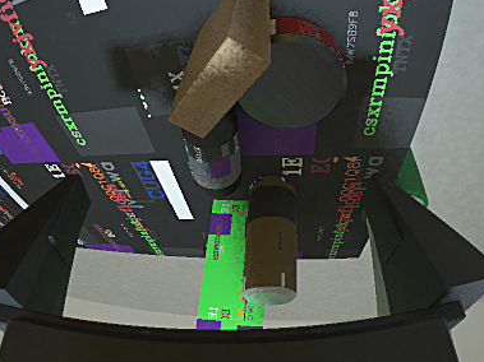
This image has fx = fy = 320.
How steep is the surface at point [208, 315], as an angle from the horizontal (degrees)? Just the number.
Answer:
90
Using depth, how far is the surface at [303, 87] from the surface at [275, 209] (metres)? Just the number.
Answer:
0.143
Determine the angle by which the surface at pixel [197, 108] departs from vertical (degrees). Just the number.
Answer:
90
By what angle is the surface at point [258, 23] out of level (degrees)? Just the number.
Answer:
90
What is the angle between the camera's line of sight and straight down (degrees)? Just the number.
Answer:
53
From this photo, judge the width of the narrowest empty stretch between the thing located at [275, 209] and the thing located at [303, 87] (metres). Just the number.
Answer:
0.097
